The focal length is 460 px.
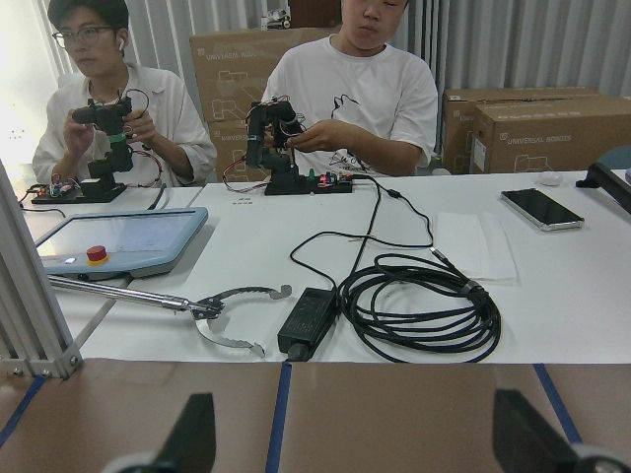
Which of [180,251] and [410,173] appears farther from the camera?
[410,173]

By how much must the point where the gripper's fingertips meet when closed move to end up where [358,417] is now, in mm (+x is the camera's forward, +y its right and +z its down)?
(233, 23, 97)

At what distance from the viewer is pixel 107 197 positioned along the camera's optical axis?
1.064m

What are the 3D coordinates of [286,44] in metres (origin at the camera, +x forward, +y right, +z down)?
(2.607, -0.177, -1.091)

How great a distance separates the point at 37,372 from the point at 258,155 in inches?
26.83

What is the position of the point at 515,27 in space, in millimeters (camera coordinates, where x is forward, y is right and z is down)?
(2941, 1271, -1349)

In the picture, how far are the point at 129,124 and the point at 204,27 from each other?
7.079ft

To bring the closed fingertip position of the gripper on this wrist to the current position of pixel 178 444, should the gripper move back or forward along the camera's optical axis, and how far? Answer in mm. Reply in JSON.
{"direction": "back", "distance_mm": 46}

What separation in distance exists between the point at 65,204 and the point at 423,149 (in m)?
0.954

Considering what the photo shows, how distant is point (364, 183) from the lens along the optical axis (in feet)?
3.463

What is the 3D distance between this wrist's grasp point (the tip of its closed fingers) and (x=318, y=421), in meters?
0.253

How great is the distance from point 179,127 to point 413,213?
85.8 centimetres

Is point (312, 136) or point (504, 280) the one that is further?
point (312, 136)

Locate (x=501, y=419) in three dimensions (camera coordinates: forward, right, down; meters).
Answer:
(0.139, 0.056, 0.056)

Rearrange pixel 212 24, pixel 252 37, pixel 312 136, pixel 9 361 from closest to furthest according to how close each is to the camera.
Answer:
pixel 9 361, pixel 312 136, pixel 252 37, pixel 212 24

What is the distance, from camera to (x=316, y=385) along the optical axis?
42.7 cm

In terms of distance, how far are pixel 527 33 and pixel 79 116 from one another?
2895 mm

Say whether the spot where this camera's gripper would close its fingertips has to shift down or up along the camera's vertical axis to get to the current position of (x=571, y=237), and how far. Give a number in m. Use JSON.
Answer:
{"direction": "up", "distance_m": 0.055}

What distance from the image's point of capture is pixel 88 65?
130.9 centimetres

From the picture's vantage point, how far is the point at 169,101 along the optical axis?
1.409 meters

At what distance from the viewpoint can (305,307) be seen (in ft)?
2.004

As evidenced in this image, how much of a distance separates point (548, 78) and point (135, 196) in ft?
9.700

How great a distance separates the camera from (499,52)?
3019 millimetres

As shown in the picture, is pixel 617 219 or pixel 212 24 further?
pixel 212 24

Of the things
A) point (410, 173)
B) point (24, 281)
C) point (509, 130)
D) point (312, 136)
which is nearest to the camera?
point (24, 281)

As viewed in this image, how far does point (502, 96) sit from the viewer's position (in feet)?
9.463

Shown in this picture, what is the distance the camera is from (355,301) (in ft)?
2.101
